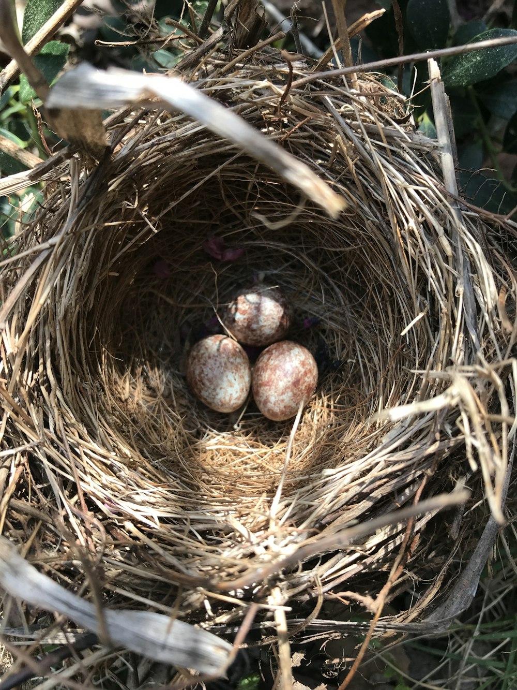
How wide does the hand have to open to take the brown speckled egg at pixel 283,379 (meters)? Number only. 0.016
What's the distance between the green leaf at pixel 45,66 and the brown speckled egg at pixel 283,379 (meters)? Number only. 0.094
